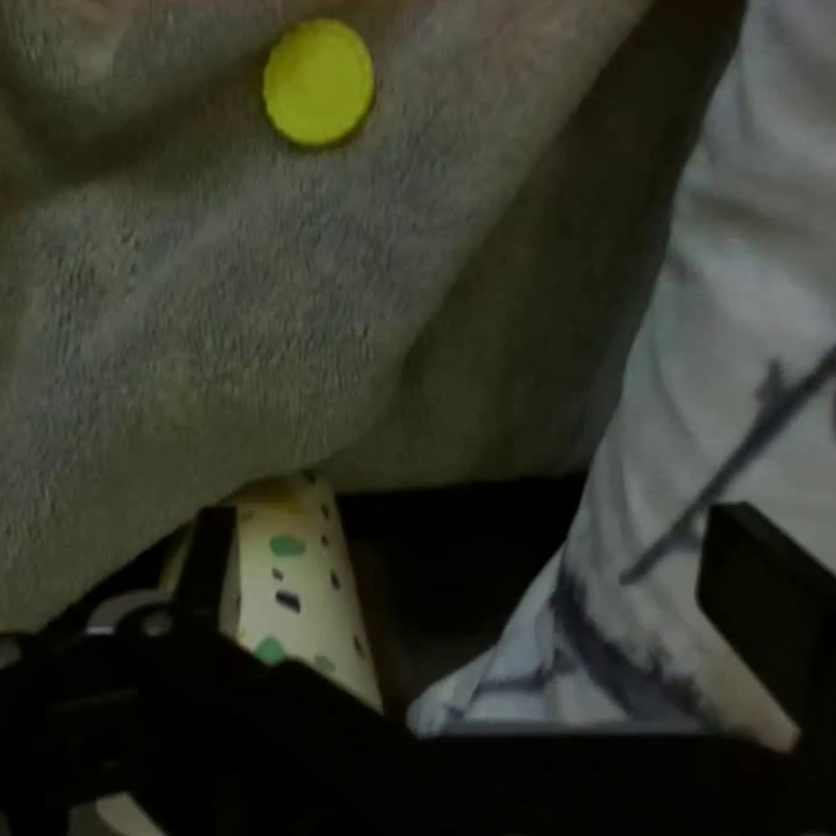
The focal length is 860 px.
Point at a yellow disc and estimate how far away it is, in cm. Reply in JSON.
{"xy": [320, 72], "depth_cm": 23.5}
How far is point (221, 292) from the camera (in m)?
0.226
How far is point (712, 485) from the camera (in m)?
0.195
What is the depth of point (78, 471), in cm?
23.1
